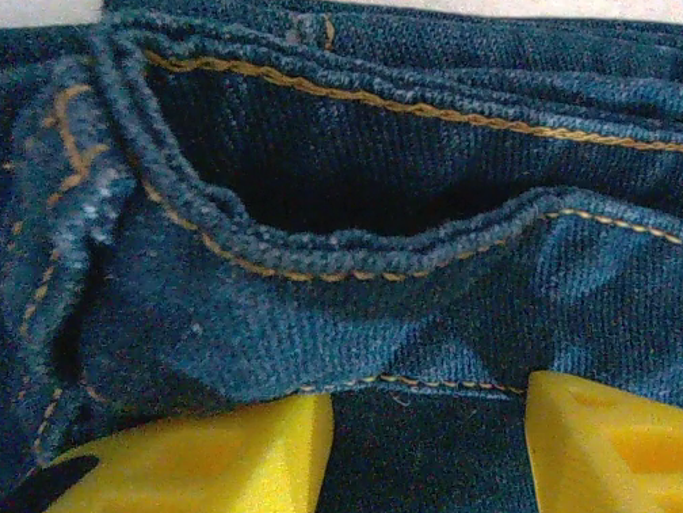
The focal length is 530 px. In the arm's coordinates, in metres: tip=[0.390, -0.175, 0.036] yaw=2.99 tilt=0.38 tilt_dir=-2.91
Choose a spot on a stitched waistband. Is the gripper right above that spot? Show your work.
Stitched waistband: pixel (346, 258)
Spot straight below the gripper: (423, 400)
Gap right in the image ≈ -0.017 m
Gap up in the image ≈ 0.038 m
Image right, in the arm's axes = (cos(yaw), sin(yaw)) = (cos(2.99), sin(2.99)) = (-0.989, 0.151)
Image up, in the arm's axes = (-sin(yaw), cos(yaw)) = (-0.151, -0.989)
Move = gap right · image right + gap up · image up = -0.017 · (-0.989, 0.151) + 0.038 · (-0.151, -0.989) = (0.011, -0.040) m
Goal = tip + move = (0.390, -0.175) + (0.011, -0.040) = (0.401, -0.215) m
Length of the move = √(0.011² + (-0.040)²) = 0.041 m
Lined up (within 0.02 m)? 0.041 ≥ 0.02, so no
